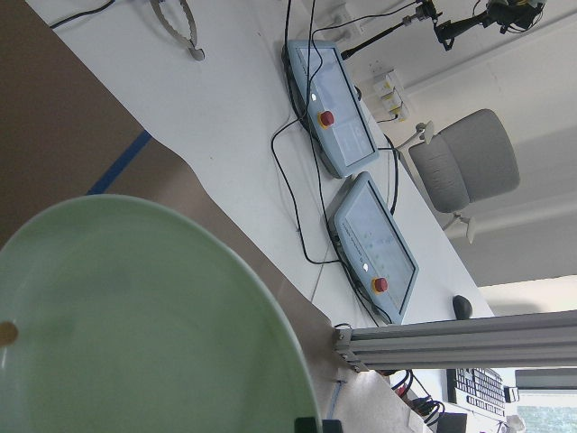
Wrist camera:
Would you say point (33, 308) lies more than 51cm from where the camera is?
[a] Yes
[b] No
b
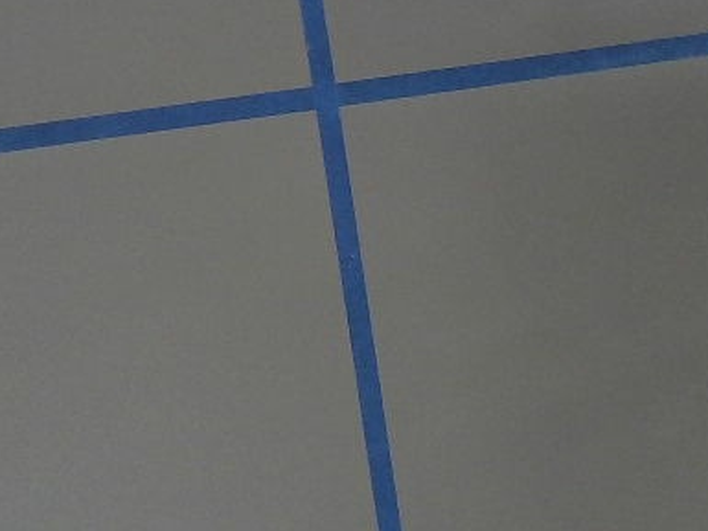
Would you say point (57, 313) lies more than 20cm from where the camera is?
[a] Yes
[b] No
a
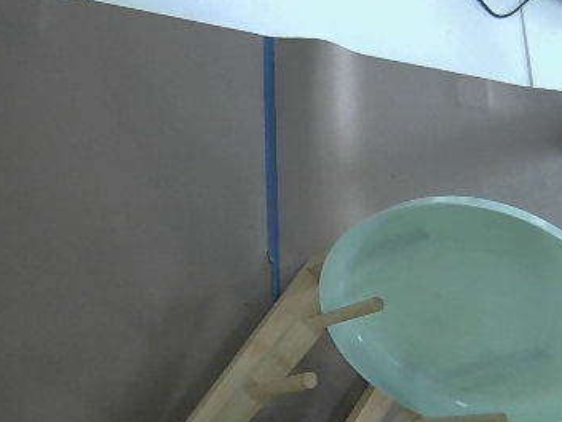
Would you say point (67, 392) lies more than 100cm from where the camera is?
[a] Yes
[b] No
b
